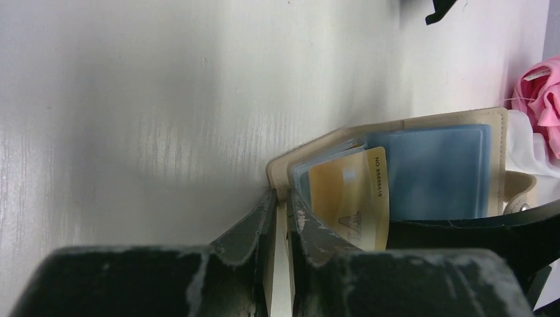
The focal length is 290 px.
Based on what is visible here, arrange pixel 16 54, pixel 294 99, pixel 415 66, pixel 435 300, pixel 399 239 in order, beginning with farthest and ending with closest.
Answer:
pixel 415 66 → pixel 399 239 → pixel 294 99 → pixel 16 54 → pixel 435 300

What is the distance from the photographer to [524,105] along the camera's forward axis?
37.6cm

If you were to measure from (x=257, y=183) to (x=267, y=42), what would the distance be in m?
0.071

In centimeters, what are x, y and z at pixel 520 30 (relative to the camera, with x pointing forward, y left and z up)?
(41.5, -34.6, 19.0)

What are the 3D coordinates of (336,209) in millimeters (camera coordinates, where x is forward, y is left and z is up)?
(160, -29, -28)

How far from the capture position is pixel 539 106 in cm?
35.8

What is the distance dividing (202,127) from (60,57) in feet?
0.174

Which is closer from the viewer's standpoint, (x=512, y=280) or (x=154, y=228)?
(x=512, y=280)

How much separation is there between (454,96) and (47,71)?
12.62 inches

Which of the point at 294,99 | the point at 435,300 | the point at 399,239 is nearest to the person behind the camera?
the point at 435,300

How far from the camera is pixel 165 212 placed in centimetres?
11.7

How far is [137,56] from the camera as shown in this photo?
0.106 meters

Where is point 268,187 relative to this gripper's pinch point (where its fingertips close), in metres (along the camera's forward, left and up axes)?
(0.001, 0.006, 0.004)

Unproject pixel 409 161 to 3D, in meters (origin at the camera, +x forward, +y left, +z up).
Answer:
(0.171, -0.075, -0.001)

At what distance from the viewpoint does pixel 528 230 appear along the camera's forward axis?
0.124 metres

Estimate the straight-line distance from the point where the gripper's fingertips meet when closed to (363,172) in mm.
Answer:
52

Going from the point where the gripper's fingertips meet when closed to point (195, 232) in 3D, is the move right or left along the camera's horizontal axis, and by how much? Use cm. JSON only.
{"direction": "left", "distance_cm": 3.7}

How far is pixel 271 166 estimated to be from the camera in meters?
0.148

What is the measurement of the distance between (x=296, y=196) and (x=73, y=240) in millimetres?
85

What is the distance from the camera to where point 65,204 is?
96 mm

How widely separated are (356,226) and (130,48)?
14.3 cm

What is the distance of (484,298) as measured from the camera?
0.029 metres

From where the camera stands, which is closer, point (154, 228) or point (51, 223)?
point (51, 223)

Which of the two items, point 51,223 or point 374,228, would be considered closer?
point 51,223

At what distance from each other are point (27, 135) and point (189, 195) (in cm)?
5.7

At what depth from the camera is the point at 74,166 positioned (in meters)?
0.097

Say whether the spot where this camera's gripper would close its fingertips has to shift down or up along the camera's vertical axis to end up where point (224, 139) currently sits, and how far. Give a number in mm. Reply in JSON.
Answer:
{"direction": "up", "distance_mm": 28}
